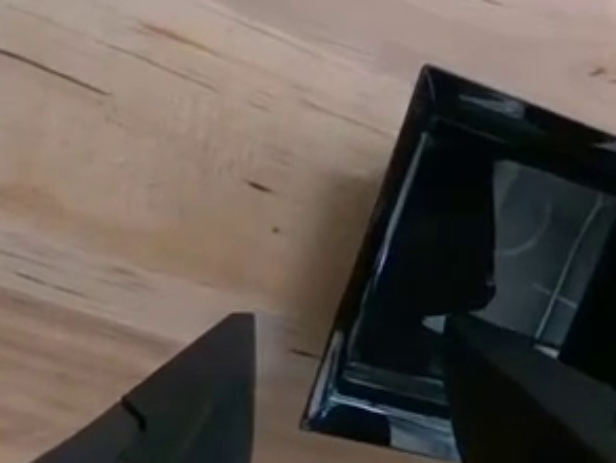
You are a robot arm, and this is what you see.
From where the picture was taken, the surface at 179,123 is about 11.4 cm away.
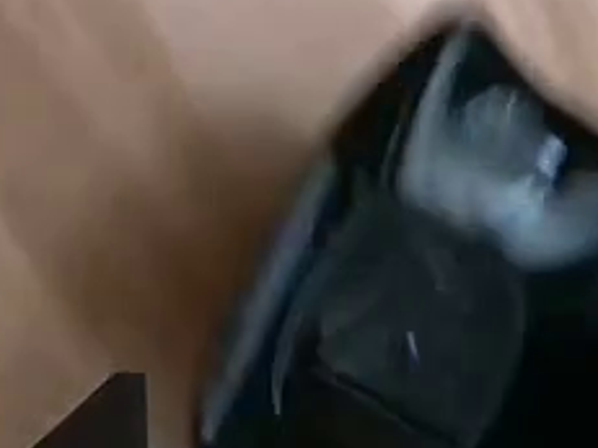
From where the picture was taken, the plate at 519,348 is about 13.4 cm away.
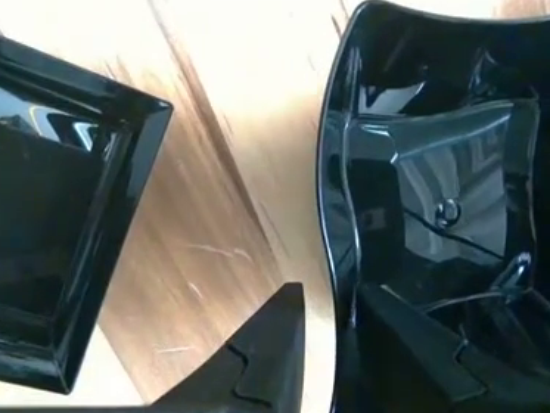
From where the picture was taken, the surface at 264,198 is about 11.1 cm away.
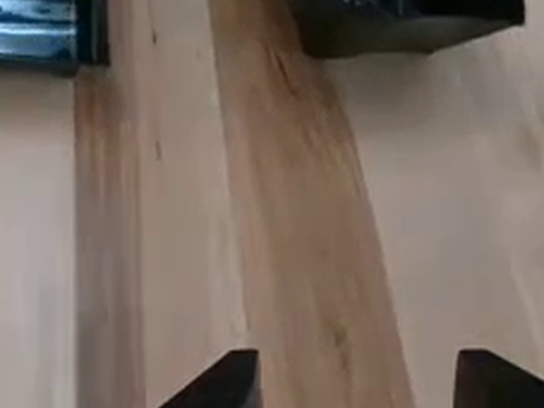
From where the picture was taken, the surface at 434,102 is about 27.4 cm away.
